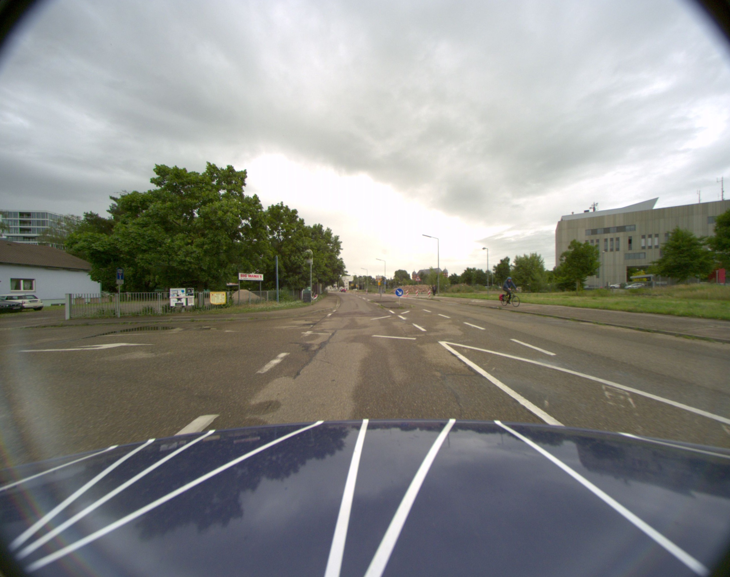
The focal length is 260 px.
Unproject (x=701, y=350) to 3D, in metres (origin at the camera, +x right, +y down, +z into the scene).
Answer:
(7.70, 1.35, 5.89)

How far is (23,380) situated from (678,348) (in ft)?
46.6

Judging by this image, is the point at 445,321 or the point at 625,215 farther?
the point at 625,215

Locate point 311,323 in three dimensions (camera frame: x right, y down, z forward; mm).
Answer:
(-2596, 1509, 12112)

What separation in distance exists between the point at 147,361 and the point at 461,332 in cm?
923

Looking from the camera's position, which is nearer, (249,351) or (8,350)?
(249,351)

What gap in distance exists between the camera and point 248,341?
836 centimetres

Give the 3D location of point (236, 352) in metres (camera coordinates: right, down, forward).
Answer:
(-3.48, 1.65, 6.90)

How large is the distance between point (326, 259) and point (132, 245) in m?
23.0

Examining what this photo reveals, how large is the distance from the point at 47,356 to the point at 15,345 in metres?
3.24

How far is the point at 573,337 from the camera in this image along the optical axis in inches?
298

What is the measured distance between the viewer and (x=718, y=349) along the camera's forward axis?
232 inches

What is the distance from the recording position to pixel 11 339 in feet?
32.1

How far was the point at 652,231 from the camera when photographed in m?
75.4

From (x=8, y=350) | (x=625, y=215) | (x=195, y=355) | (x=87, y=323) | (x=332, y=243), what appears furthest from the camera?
(x=625, y=215)

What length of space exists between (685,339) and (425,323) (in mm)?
7483

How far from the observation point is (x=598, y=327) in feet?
29.2

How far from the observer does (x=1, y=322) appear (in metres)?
15.1

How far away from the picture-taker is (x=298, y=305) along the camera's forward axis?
19327 millimetres

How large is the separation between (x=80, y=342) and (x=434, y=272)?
58039mm

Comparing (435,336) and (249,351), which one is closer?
(249,351)

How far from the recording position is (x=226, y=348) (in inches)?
294

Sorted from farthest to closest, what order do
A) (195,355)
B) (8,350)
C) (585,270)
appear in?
(585,270) → (8,350) → (195,355)
